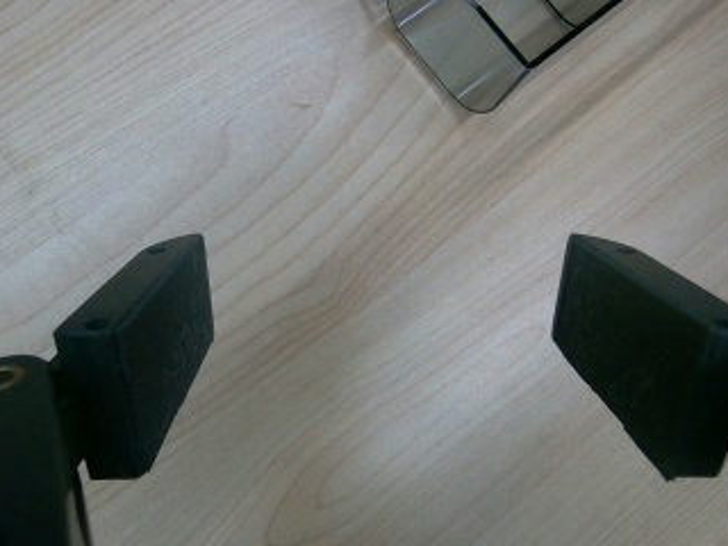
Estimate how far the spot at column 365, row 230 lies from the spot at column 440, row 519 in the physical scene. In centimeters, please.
10.4cm
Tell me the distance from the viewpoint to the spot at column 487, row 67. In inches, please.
6.2in
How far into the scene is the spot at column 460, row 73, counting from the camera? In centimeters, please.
17.1cm
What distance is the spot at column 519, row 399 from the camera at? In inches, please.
7.1in
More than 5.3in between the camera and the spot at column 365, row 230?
Yes
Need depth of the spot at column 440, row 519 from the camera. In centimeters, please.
17.0cm
